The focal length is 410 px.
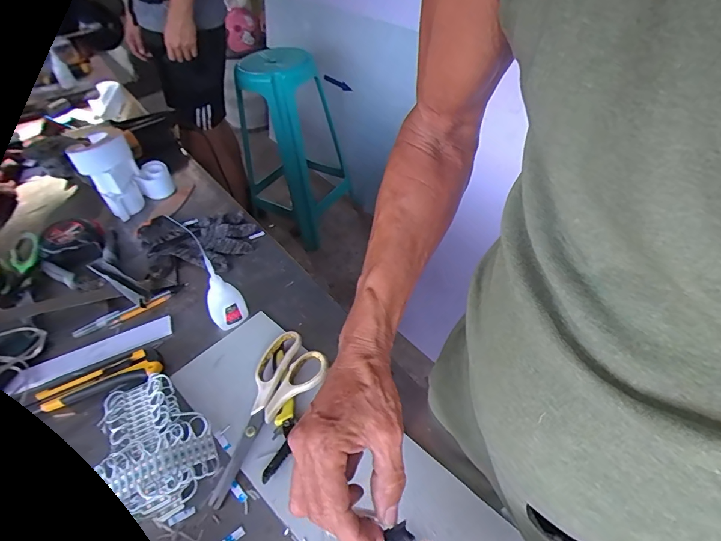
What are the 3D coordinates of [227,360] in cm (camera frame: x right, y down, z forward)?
(-16.4, 11.2, 50.9)

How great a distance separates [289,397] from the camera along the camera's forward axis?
45.0cm

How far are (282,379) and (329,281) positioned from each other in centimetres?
119.3

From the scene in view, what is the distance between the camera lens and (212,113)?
140.9 centimetres

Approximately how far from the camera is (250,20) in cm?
246.1

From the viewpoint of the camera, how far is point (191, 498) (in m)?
0.397

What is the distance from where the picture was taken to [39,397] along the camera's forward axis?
473mm

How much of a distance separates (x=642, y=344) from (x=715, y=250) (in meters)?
0.054

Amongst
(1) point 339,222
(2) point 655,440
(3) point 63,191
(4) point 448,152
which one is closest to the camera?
(2) point 655,440

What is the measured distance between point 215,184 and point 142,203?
13.2 centimetres

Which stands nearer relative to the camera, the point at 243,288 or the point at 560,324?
the point at 560,324

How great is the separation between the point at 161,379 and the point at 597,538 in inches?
17.18

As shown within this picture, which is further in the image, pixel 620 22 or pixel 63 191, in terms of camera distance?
pixel 63 191

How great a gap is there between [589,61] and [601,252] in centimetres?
9.5

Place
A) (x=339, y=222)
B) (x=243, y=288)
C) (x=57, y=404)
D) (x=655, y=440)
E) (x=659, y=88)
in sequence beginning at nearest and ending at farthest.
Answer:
(x=659, y=88) < (x=655, y=440) < (x=57, y=404) < (x=243, y=288) < (x=339, y=222)

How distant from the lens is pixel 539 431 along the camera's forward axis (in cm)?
22.8

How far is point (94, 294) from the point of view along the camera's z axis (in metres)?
0.589

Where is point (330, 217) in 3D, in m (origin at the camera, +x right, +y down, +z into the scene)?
(-0.136, -0.235, 1.845)

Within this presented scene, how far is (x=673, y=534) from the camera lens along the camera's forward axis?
190 millimetres

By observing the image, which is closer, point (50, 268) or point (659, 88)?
point (659, 88)

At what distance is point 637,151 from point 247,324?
0.477 m

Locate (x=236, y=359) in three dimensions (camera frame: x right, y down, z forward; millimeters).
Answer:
(-153, 110, 510)

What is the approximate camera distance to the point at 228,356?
514 mm
